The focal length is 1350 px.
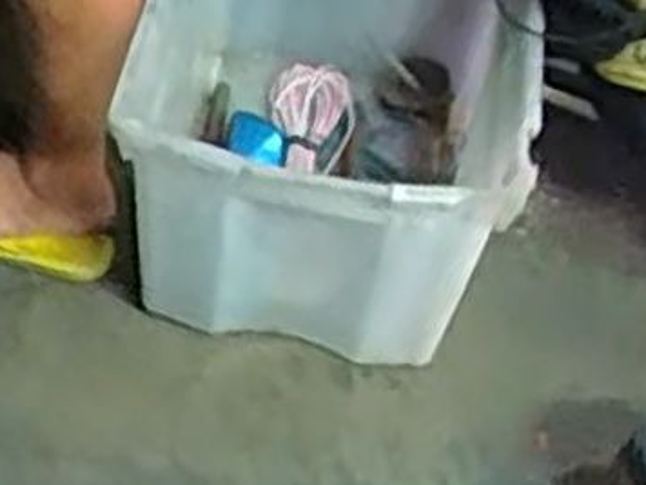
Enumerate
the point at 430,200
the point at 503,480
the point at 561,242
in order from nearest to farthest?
the point at 430,200 → the point at 503,480 → the point at 561,242

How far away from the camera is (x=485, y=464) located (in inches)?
56.93

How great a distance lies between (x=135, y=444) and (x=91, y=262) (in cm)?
21.7

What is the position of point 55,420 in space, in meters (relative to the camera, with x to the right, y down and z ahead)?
(-0.304, 0.202, 1.515)

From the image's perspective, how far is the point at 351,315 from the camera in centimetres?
145.5

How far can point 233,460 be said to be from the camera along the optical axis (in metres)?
1.497

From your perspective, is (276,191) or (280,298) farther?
(280,298)

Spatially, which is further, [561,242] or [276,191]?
[561,242]

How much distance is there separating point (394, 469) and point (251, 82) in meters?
0.565

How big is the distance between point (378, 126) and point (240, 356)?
423mm

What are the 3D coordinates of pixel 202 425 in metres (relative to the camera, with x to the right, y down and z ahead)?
(-0.136, 0.206, 1.509)

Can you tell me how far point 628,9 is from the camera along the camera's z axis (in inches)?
54.93

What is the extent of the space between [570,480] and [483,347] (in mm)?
237

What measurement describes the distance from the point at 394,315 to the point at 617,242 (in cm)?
39.4

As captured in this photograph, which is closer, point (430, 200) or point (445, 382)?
point (430, 200)

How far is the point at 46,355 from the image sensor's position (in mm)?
1546

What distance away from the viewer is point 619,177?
5.351 feet

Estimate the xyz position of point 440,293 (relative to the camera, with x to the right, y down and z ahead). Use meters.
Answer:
(0.119, 0.052, 1.396)

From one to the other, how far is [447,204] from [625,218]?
0.498 meters

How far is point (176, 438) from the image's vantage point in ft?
4.954

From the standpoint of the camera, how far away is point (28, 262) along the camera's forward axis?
1562mm

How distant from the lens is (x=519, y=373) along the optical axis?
1.571 m

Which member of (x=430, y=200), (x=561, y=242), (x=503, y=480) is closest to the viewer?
(x=430, y=200)
